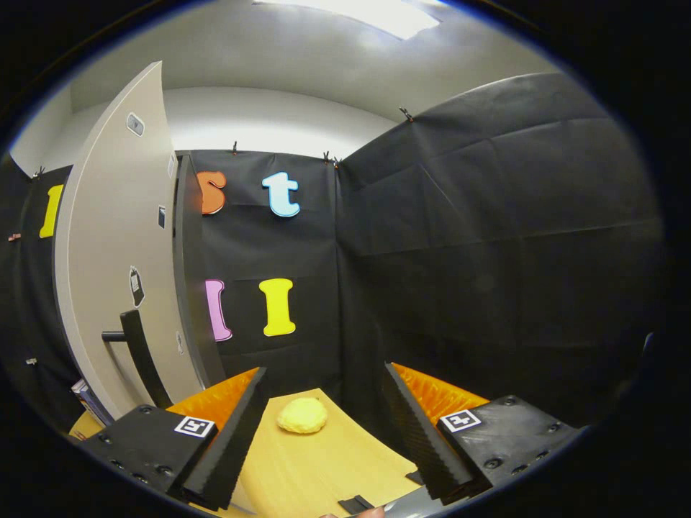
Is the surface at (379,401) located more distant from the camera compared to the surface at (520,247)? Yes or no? yes
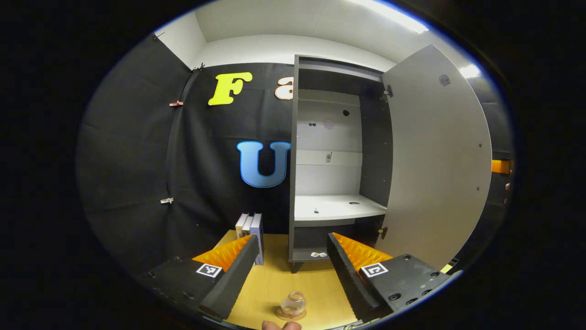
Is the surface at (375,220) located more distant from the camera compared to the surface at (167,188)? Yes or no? no
